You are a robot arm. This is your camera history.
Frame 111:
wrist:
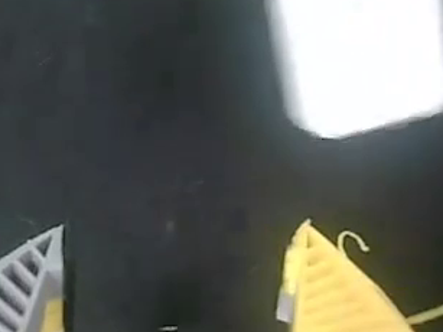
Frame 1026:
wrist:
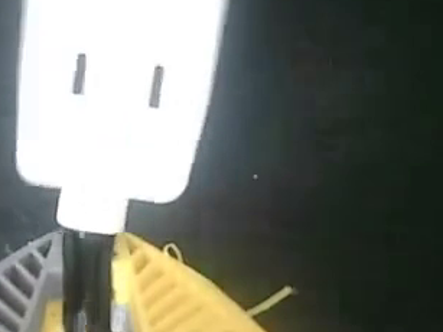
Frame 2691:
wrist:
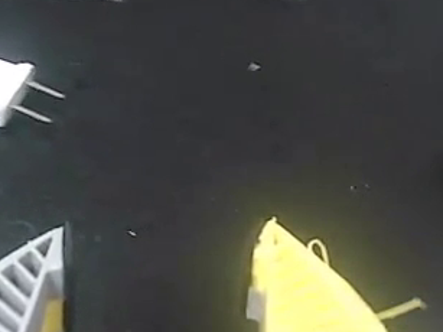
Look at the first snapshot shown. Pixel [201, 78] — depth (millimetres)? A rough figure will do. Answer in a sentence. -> From the look of it, pixel [201, 78] is 158 millimeters from the camera.
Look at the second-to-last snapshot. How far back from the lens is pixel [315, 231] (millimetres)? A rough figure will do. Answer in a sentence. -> The range from the camera to pixel [315, 231] is 175 millimeters.
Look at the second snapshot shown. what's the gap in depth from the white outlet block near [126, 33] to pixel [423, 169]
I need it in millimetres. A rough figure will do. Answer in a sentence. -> Taking the white outlet block near [126, 33] as the reference, pixel [423, 169] is farther away by 64 millimeters.
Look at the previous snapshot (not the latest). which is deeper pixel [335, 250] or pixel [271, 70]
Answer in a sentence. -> Comparing pixel [271, 70] and pixel [335, 250], the more distant object is pixel [335, 250].
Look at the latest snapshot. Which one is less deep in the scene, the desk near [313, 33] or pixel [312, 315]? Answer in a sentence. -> Of the desk near [313, 33] and pixel [312, 315], the lower depth value goes to pixel [312, 315].
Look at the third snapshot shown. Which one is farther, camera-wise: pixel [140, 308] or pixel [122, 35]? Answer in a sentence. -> Comparing pixel [122, 35] and pixel [140, 308], the more distant object is pixel [122, 35].
